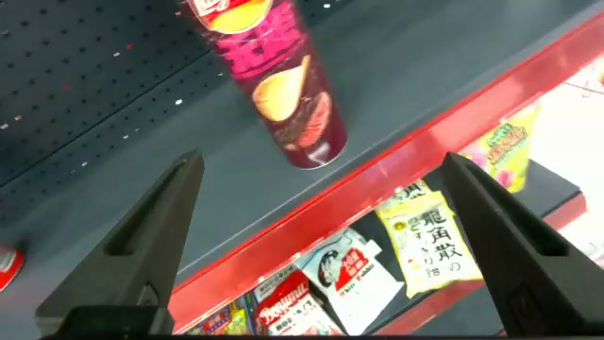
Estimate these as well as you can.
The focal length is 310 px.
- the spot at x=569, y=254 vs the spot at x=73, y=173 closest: spot at x=569, y=254
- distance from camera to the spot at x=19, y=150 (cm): 43
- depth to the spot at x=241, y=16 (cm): 18
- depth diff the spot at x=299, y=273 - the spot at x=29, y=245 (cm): 22
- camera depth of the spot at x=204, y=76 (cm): 46
